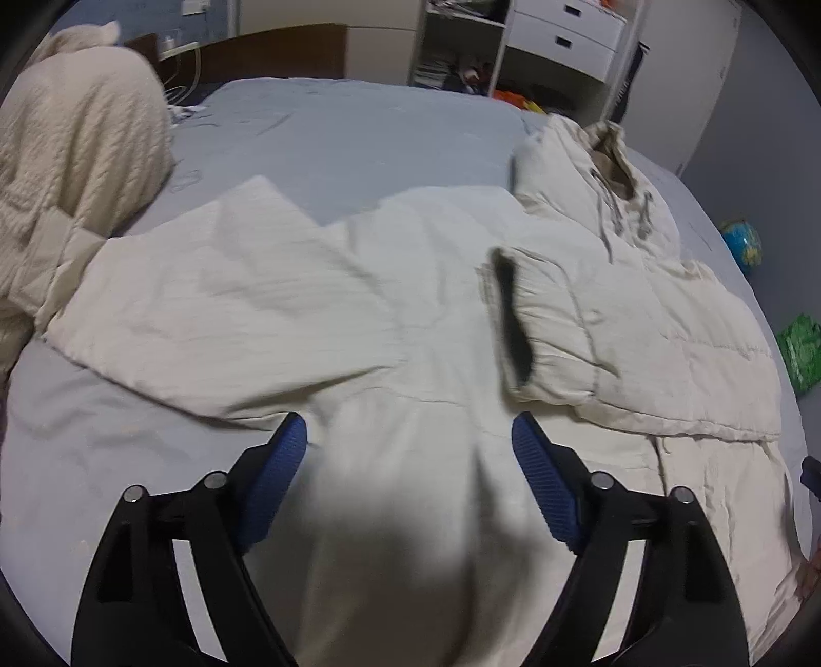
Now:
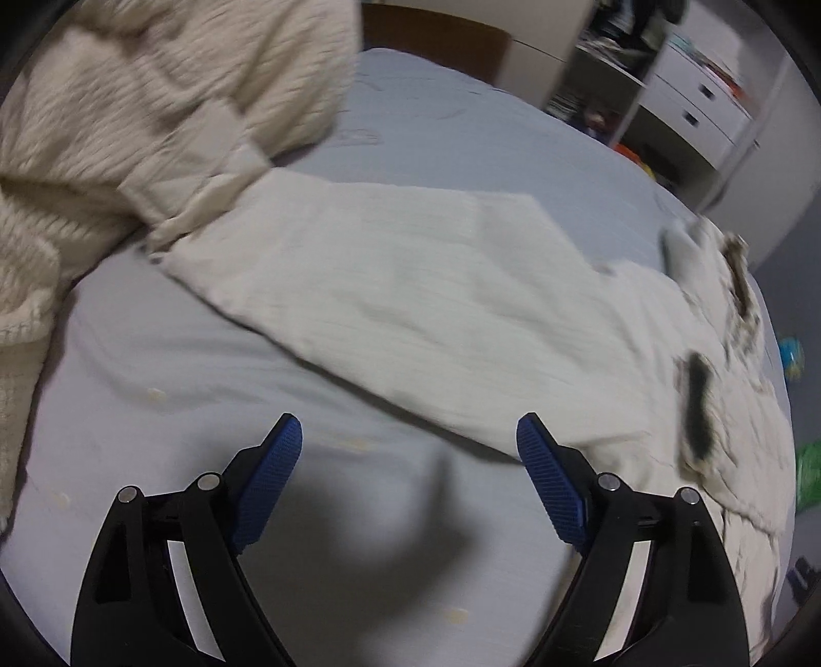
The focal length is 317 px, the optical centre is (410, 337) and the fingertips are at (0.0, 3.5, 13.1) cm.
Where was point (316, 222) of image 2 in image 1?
[121, 273]
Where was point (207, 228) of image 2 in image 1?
[67, 304]
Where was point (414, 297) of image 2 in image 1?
[160, 306]
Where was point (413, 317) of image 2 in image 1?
[157, 322]
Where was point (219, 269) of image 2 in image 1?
[68, 331]
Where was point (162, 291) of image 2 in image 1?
[49, 359]
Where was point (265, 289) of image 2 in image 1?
[88, 336]
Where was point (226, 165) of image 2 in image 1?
[64, 256]
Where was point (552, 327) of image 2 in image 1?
[254, 288]
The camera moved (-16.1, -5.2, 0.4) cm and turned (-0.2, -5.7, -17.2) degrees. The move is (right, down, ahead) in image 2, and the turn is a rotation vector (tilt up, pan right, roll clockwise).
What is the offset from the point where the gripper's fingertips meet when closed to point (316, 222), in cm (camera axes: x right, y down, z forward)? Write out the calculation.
Match in image 1: (121, 273)
Lens distortion: too large to triangulate
Depth: about 23.2 cm
Right of the camera: about -7.5 cm
Down from the camera: about -9.1 cm
Offset = (right, down, depth) - fingertips = (-7.5, -9.1, 23.2) - (0.0, 3.5, 13.1) = (-7.5, -12.6, 10.1) cm
Between the fingers? no
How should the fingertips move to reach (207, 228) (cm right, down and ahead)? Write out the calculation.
Match in image 1: (67, 304)
Lens distortion: too large to triangulate
Depth: about 21.5 cm
Right of the camera: about -17.2 cm
Down from the camera: about -9.2 cm
Offset = (right, down, depth) - fingertips = (-17.2, -9.2, 21.5) - (0.0, 3.5, 13.1) = (-17.2, -12.7, 8.4) cm
Between the fingers? no
